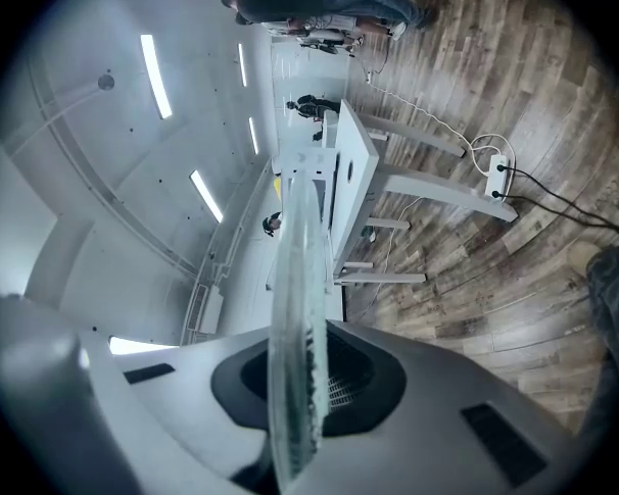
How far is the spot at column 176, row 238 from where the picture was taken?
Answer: Approx. 8.5 ft
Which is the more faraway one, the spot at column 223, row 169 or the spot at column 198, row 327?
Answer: The spot at column 223, row 169
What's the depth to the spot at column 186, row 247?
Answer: Approx. 9.5 ft
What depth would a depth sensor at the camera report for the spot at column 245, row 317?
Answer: Approx. 10.5 ft
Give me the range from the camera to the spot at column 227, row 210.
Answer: Approx. 13.1 ft
